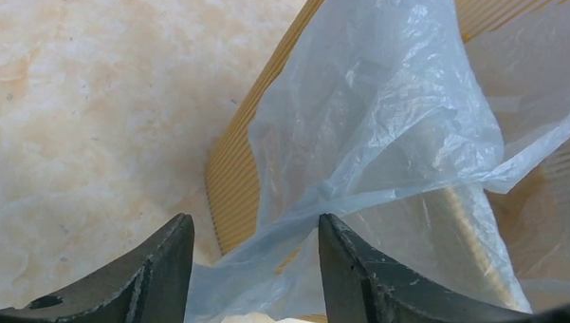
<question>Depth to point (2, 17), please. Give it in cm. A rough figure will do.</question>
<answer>38 centimetres.</answer>
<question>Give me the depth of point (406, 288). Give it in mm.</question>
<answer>87 millimetres.</answer>
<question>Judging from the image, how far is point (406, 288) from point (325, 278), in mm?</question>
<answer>44 millimetres.</answer>
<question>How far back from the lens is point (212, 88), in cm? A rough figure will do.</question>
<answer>46 centimetres.</answer>
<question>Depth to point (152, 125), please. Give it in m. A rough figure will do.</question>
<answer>0.41 metres.</answer>
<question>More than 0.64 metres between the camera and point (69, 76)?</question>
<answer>No.</answer>
